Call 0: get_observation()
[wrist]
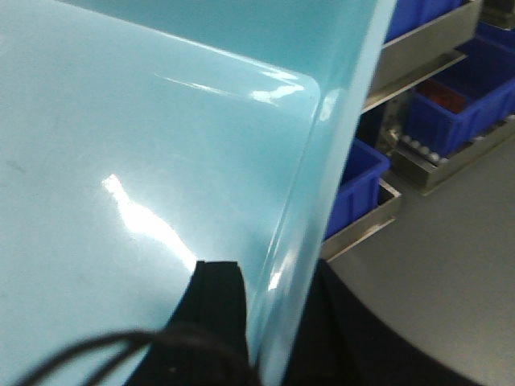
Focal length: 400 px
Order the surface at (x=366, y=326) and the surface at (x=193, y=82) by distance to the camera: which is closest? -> The surface at (x=366, y=326)
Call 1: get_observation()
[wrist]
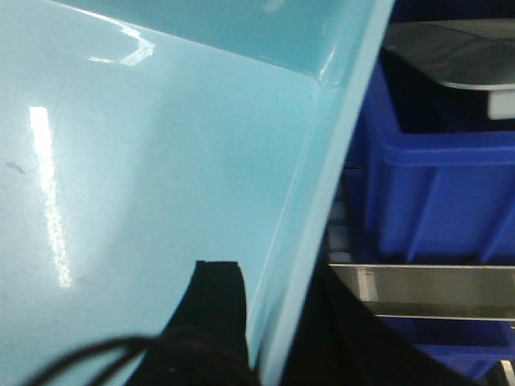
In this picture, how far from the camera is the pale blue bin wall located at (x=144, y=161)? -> Approx. 19.4 centimetres
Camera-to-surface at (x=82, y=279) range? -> Approx. 18.5 centimetres
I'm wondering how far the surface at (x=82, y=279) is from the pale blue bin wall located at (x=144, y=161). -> Approx. 6.1 centimetres
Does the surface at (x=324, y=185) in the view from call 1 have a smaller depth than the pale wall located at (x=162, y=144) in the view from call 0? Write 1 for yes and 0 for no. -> 1
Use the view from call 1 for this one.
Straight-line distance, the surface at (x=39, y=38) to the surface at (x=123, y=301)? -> Approx. 13.4 centimetres
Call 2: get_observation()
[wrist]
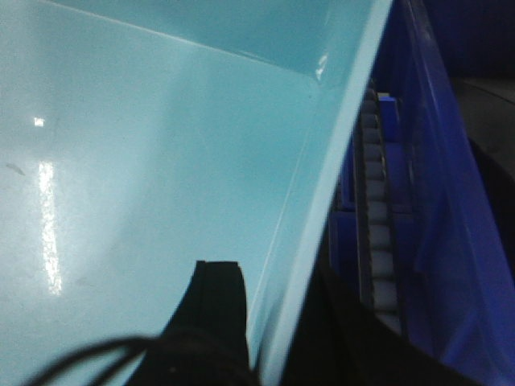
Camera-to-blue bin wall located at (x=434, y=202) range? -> Approx. 31.7 centimetres
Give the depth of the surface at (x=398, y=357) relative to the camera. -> Approx. 7.1 centimetres
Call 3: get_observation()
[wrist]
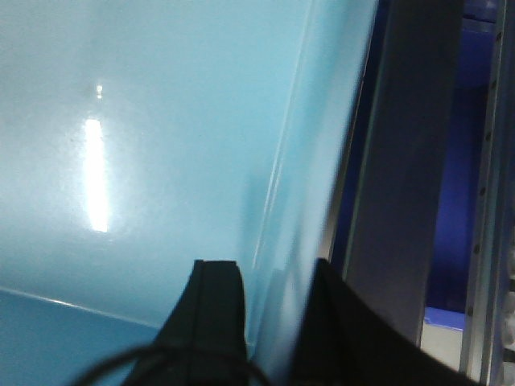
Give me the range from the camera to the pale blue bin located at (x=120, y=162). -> Approx. 20.9 centimetres
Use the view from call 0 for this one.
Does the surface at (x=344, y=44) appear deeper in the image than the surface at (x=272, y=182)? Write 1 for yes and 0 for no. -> 0
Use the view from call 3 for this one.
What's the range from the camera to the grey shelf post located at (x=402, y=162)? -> Approx. 22.0 centimetres
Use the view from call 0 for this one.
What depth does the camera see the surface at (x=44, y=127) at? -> Approx. 18.4 centimetres
